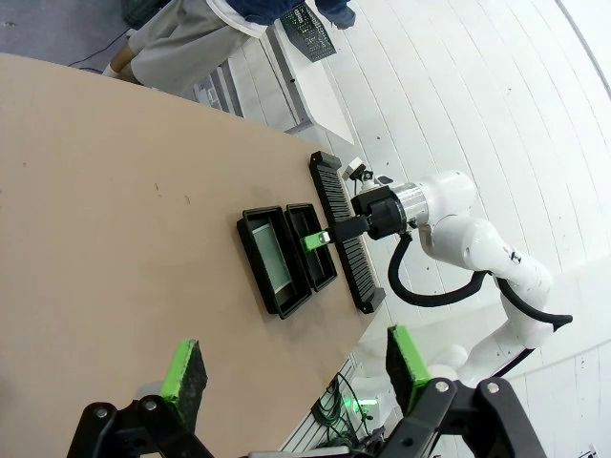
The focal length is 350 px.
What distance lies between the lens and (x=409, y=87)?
193.2 cm

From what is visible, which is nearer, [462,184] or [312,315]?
[462,184]

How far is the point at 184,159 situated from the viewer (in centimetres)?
49.5

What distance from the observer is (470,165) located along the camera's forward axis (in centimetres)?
183.6

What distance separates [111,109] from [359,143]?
6.144ft

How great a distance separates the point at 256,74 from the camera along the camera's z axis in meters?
2.504

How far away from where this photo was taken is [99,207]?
338mm

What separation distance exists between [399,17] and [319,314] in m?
2.066

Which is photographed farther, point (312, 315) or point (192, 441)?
point (312, 315)

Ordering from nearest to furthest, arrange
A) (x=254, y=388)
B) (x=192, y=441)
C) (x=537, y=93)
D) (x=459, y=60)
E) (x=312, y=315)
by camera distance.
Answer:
(x=192, y=441) → (x=254, y=388) → (x=312, y=315) → (x=537, y=93) → (x=459, y=60)

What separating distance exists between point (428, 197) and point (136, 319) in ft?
1.667

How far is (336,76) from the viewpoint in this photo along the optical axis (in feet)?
6.937

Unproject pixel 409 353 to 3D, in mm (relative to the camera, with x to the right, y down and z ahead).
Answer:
(39, 44, 117)

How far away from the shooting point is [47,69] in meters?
0.294

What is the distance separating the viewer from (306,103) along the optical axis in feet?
4.079

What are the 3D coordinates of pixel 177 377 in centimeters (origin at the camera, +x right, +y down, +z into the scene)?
(-4.4, 5.0, 10.7)

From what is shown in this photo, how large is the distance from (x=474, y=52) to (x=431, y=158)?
76.3 cm

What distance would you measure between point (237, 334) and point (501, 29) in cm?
227.6

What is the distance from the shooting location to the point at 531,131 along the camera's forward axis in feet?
5.409

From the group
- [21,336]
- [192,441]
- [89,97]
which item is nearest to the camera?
[192,441]

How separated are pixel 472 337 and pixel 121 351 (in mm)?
2119

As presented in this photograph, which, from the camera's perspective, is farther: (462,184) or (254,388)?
(462,184)

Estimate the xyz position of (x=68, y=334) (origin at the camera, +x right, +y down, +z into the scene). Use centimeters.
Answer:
(-22.0, 9.5, 25.9)
